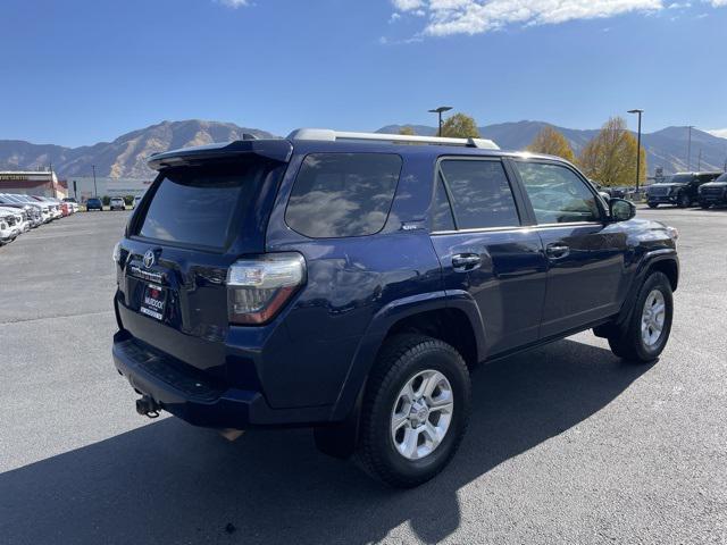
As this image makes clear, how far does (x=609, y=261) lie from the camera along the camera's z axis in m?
4.34

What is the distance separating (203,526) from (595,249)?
3289mm

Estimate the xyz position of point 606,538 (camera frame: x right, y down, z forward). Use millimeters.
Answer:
(1135, 1246, 2578)

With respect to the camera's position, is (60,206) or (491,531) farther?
(60,206)

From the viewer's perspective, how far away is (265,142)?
264cm

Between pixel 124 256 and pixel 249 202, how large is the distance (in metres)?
1.30

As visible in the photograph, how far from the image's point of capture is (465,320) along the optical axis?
3.28 m

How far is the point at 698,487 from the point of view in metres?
2.99

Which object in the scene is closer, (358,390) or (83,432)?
(358,390)

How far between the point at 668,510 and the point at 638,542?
1.17 feet

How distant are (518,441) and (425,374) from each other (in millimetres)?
994

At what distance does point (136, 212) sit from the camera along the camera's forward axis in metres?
3.64

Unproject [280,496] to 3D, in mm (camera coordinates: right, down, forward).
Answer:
(-452, 1215, 2984)

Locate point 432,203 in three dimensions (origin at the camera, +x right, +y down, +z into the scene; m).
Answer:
(0.40, -0.40, 3.19)

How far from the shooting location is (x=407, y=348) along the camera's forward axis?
2.92m

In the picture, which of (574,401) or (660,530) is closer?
(660,530)

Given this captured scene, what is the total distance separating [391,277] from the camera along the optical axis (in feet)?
9.24

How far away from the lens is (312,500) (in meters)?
2.95

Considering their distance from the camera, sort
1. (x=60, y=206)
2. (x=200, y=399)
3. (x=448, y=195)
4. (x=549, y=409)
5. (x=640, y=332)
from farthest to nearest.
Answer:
(x=60, y=206)
(x=640, y=332)
(x=549, y=409)
(x=448, y=195)
(x=200, y=399)

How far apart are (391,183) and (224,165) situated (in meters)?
0.90

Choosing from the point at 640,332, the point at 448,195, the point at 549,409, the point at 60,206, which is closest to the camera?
the point at 448,195

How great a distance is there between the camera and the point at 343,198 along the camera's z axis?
284 centimetres

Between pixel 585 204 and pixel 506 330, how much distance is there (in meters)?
1.49
